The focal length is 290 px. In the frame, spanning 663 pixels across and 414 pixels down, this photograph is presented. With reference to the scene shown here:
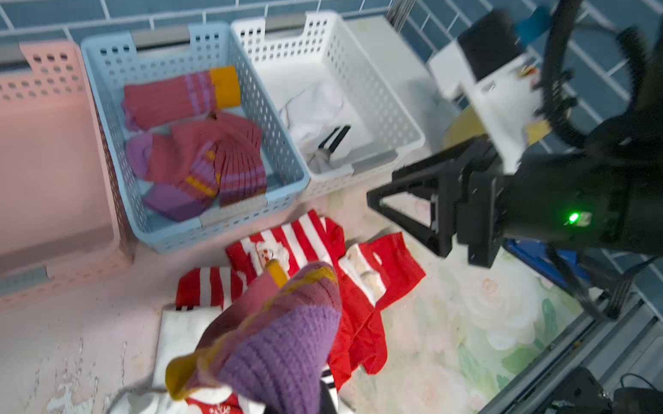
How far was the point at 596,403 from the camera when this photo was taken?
0.457 meters

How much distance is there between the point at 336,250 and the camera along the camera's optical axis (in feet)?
1.325

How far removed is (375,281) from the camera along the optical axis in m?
0.406

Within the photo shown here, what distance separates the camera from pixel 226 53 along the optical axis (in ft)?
1.539

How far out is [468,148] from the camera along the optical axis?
226 millimetres

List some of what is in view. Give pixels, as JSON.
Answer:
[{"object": "purple sock", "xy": [282, 340]}]

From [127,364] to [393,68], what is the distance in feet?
2.236

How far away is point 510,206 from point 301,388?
0.180 metres

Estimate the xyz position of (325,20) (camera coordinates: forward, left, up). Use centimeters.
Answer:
(53.5, 1.5, 31.6)

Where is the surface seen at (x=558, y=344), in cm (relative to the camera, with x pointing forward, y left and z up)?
(49.1, -34.4, -19.9)

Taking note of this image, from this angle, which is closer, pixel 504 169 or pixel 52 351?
pixel 504 169

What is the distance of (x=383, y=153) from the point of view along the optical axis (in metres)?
0.426

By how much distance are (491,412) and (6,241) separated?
2.113 feet

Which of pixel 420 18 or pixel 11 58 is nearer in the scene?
pixel 11 58

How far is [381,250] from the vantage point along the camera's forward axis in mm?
441

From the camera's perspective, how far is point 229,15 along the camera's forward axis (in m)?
0.528

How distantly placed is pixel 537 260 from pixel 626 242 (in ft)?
1.332
